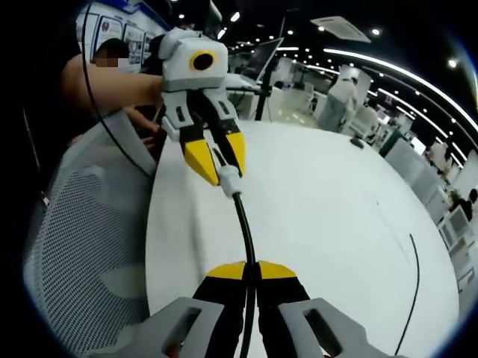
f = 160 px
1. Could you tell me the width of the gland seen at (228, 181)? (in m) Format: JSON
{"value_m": 0.019}
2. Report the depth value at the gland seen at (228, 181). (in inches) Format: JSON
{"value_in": 5.6}
